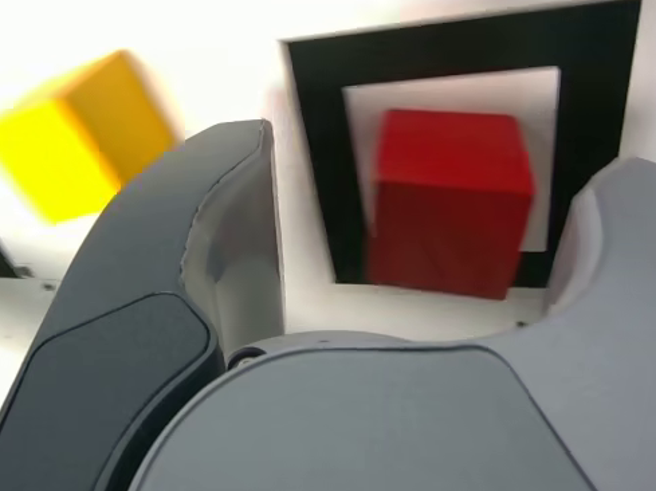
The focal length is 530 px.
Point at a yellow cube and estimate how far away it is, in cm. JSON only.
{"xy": [78, 138], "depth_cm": 15.6}
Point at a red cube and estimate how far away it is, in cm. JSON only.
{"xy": [454, 180], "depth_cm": 13.6}
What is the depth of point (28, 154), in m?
0.165
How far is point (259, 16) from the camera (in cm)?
16.3
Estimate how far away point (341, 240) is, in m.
0.206
